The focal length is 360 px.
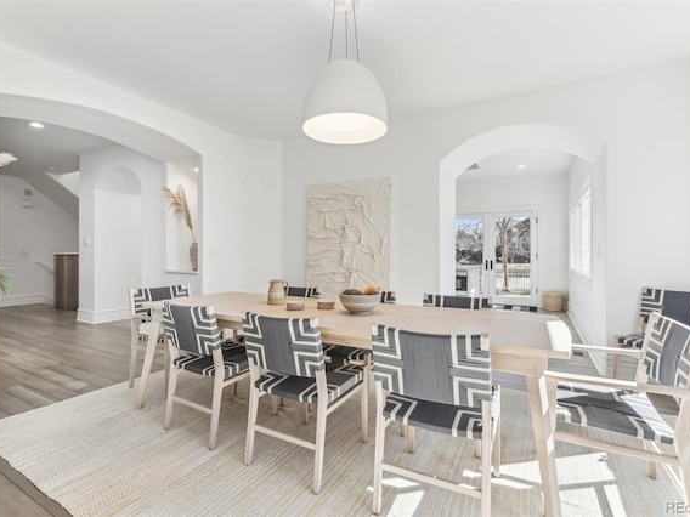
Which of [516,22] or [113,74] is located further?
[113,74]

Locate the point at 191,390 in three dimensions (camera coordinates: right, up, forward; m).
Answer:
(-1.22, -1.05, 2.90)

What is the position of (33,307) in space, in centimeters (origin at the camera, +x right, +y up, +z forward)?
(-600, -95, 712)

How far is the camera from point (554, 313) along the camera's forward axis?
644 cm

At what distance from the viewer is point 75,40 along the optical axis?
2.69 metres

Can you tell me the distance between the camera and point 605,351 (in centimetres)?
179

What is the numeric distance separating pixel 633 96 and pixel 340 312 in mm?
3020

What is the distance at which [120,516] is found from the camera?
1528 millimetres

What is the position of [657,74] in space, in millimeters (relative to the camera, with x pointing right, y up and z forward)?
(2522, 1483, 2827)

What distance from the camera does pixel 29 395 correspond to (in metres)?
2.82

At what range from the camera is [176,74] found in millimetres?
3165

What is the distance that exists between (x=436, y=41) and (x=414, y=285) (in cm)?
235

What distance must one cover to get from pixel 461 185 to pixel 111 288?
6825 mm

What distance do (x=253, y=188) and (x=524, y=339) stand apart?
4075mm

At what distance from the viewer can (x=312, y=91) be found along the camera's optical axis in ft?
6.34

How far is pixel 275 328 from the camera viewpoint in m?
1.71

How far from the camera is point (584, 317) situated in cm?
462

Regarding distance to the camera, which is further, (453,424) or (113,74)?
(113,74)

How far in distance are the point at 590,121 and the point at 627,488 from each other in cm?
282

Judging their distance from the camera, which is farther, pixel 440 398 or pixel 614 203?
pixel 614 203

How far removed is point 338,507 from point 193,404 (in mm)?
1092

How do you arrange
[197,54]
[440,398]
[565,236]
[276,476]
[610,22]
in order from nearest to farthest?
[440,398], [276,476], [610,22], [197,54], [565,236]

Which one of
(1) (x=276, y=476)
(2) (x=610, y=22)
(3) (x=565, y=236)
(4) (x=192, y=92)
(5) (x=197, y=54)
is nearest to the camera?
(1) (x=276, y=476)
